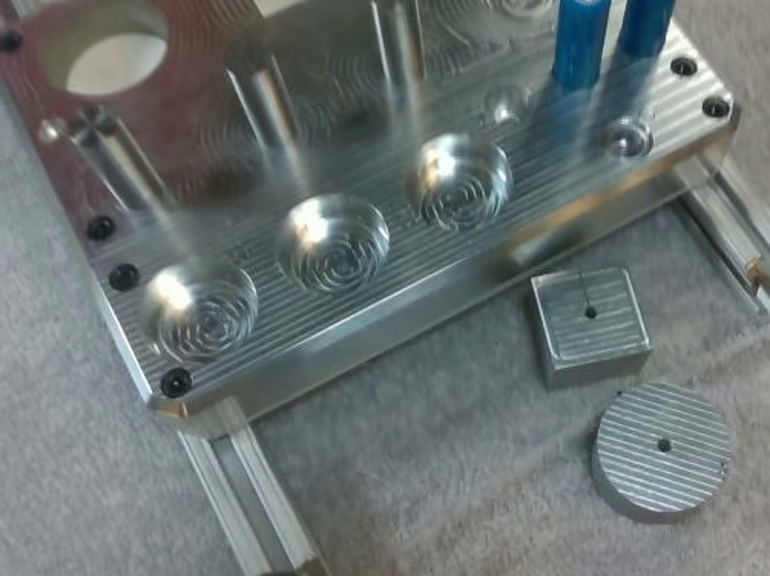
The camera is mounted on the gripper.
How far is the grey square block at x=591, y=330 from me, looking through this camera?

357 mm

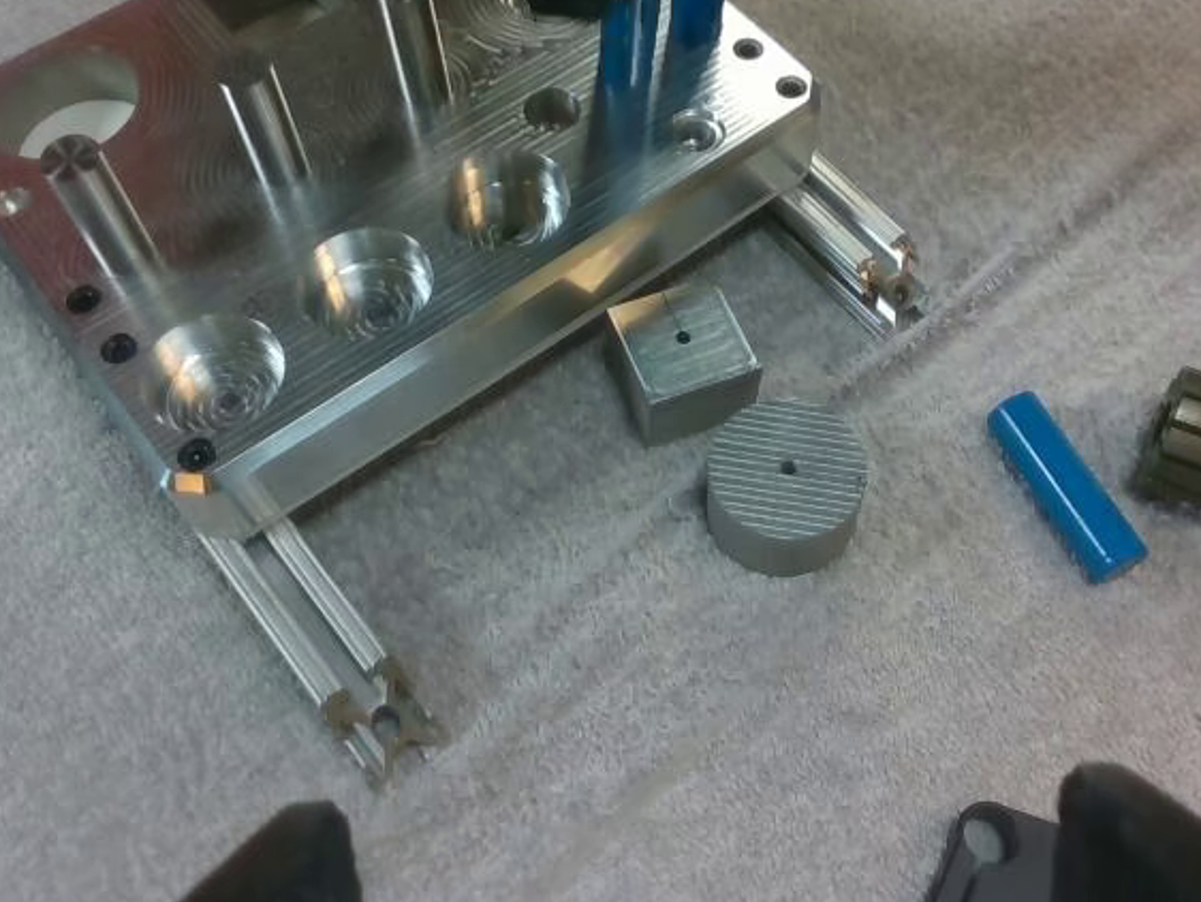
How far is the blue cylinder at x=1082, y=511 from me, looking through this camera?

407 mm

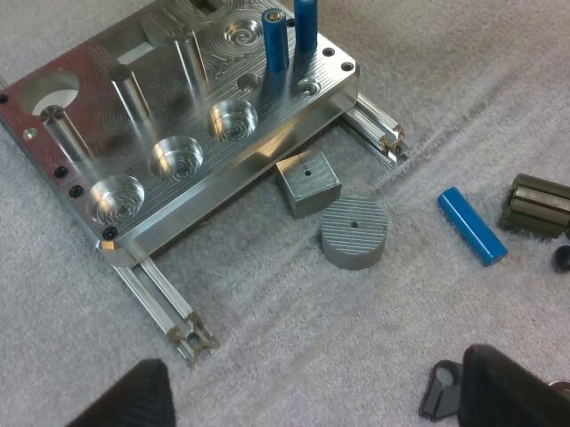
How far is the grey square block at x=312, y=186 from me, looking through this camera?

416 mm

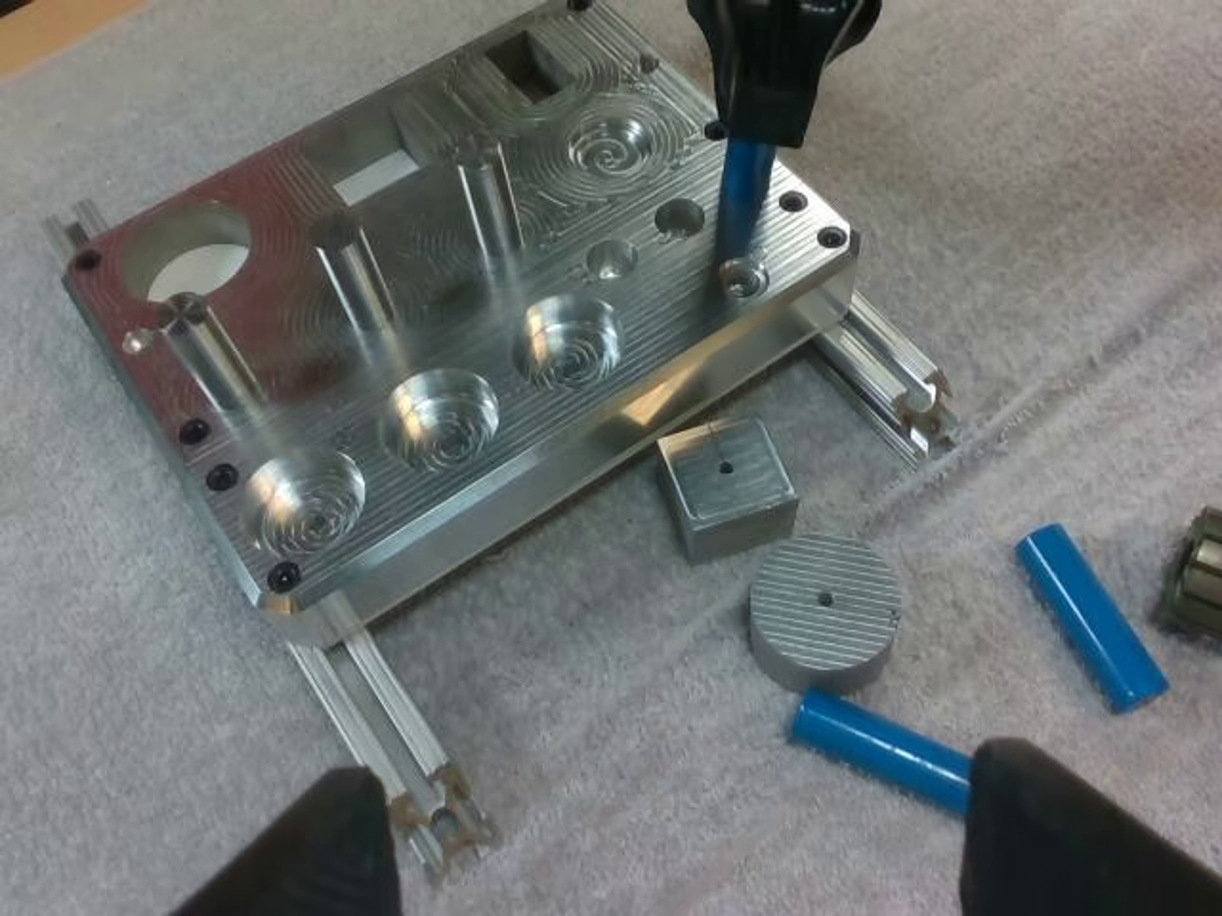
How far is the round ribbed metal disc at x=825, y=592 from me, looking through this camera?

382 mm

